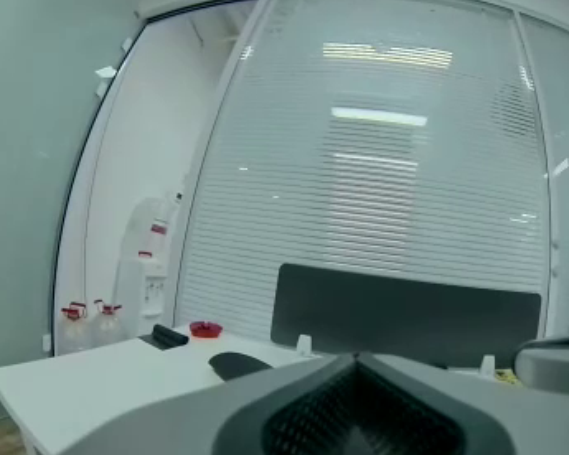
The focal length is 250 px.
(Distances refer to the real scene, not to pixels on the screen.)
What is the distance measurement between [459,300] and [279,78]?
3.367 ft

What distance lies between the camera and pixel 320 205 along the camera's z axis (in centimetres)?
78.1

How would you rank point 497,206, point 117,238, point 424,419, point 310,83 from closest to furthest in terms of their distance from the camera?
point 424,419, point 497,206, point 310,83, point 117,238

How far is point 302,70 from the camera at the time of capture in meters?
0.913

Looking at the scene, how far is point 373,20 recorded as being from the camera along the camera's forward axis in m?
0.881

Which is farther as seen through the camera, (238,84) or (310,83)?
(238,84)

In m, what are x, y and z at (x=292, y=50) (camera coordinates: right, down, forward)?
(0.002, -0.754, 0.953)

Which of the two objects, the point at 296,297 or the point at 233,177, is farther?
the point at 233,177

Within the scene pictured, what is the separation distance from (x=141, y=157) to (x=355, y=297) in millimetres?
2161

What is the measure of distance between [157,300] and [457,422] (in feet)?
7.690

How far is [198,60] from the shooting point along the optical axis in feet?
7.923

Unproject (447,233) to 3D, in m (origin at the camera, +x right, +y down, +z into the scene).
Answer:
(0.488, 0.014, 0.643)

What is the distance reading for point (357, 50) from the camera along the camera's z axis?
2.840 feet

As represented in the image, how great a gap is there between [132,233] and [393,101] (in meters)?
2.126

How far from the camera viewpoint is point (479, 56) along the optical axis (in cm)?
71.0

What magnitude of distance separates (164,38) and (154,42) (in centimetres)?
13.3

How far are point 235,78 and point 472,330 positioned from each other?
1.276 meters

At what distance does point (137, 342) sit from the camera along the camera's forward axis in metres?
0.602

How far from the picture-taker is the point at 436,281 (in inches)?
24.79

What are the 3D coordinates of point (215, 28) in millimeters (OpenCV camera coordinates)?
(-878, -2194, 2442)

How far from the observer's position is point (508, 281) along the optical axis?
553 mm

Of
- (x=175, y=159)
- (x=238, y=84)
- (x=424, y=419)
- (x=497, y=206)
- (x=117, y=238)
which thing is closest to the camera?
(x=424, y=419)

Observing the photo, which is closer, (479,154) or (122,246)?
(479,154)
